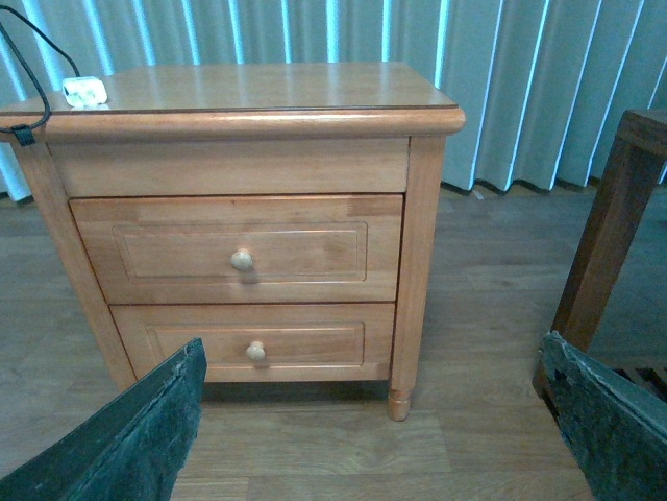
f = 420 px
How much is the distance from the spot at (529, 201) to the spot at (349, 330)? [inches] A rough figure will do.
41 inches
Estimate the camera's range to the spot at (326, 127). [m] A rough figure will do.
0.41 meters
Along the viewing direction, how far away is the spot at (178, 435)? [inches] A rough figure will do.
3 inches
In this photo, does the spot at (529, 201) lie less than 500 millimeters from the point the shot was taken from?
no
